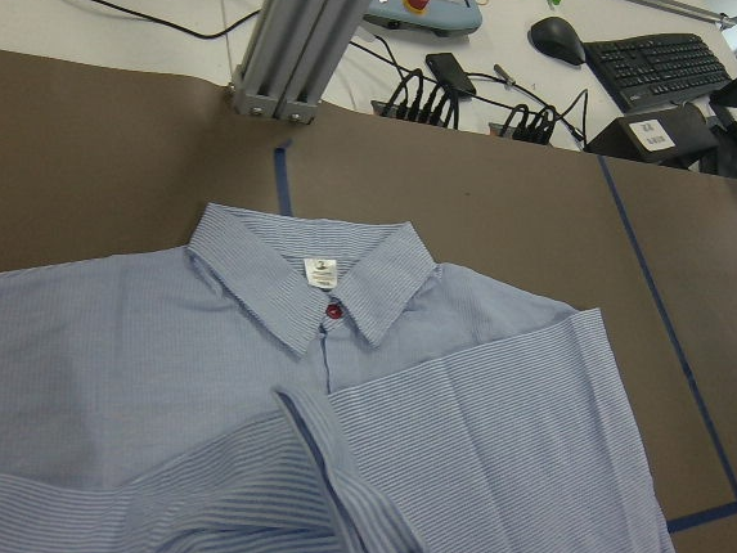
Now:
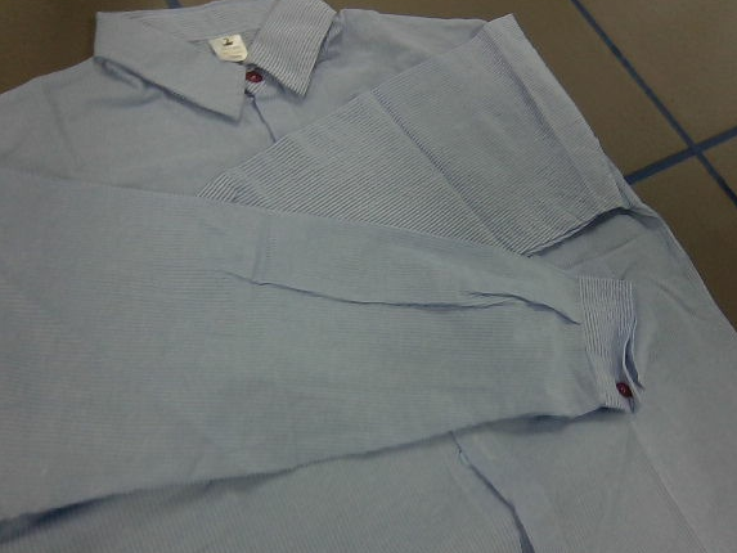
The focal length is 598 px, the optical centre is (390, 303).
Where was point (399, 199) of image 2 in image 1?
[433, 496]
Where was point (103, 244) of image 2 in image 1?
[107, 471]
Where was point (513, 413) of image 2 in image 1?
out of view
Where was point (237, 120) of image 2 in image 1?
[300, 356]
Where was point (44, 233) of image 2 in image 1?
[51, 440]
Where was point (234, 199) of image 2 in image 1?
[264, 451]
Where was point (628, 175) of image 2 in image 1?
[669, 523]
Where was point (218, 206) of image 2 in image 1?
[244, 454]
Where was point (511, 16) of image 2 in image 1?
[598, 310]
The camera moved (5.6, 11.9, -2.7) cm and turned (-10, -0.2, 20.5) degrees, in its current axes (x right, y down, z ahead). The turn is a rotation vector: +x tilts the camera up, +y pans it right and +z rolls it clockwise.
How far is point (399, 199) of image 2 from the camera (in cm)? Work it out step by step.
In image 1: (433, 496)
Lens distortion: small
Without the rotation = (433, 496) rotated by (10, 0.2, -20.5) degrees = (478, 362)
Disparity in y = 362 - 199 = 163 px
Pixels from centre = 362 - 303 = 59 px
Depth = (focal length · move down - pixels from centre · move ahead) / disparity = (598 · 11.9 - 59 · (-2.7)) / 163 = (7116.2 - (-159.3)) / 163 = 7275.5 / 163 = 44.6 cm
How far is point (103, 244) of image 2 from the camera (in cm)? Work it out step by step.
In image 1: (107, 471)
Lens distortion: small
Without the rotation = (107, 471) rotated by (10, 0.2, -20.5) degrees = (177, 447)
Disparity in y = 447 - 244 = 203 px
Pixels from centre = 447 - 303 = 144 px
Depth = (focal length · move down - pixels from centre · move ahead) / disparity = (598 · 11.9 - 144 · (-2.7)) / 203 = (7116.2 - (-388.8)) / 203 = 7505 / 203 = 37.0 cm
